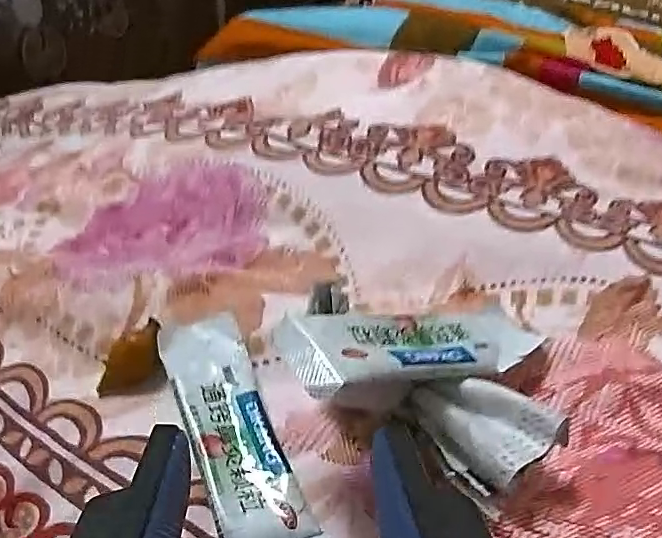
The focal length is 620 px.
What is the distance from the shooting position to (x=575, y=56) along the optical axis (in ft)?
1.985

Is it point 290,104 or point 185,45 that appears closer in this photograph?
point 290,104

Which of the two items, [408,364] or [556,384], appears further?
[556,384]

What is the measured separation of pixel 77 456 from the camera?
0.468 ft

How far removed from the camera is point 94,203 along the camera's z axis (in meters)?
0.236

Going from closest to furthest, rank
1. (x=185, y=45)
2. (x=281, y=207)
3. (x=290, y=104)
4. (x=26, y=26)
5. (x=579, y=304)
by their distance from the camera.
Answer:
1. (x=579, y=304)
2. (x=281, y=207)
3. (x=290, y=104)
4. (x=26, y=26)
5. (x=185, y=45)

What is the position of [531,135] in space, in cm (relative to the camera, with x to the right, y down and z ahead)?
(8.0, -5.3, 23.3)

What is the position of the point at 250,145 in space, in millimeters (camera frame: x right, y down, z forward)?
(-32, -49, 241)

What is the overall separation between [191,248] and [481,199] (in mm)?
102

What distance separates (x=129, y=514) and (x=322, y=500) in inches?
2.39

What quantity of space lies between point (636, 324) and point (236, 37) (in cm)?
53.4

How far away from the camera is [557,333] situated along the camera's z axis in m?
0.171

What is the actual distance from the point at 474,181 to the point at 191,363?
120 mm

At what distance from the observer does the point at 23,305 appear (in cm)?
18.1

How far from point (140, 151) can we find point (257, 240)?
82 mm

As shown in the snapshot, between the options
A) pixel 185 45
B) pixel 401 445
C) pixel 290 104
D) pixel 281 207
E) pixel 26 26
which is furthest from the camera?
pixel 185 45

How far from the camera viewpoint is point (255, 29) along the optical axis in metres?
0.600

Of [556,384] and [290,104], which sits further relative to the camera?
[290,104]

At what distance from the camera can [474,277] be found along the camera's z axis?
19.1 centimetres

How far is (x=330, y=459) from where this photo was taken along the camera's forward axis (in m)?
0.143

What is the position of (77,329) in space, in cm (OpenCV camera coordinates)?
(-7.6, 1.8, 17.5)

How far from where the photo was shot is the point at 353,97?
0.267 m

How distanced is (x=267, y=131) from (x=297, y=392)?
0.126 m
